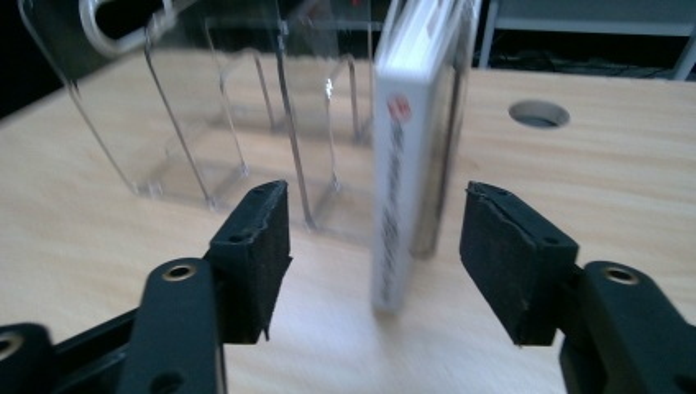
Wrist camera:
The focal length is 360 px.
hey which is further back, the surface at (94,319) or the surface at (503,82)
Return JSON.

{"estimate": "surface at (503,82)"}

Checking: how far is the surface at (562,54) from my camera right now, in m? Return JSON.

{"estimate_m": 1.841}

Based on this photo, what's the distance between the surface at (503,82) and the surface at (94,319), in m? Return JSON.

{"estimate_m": 0.394}

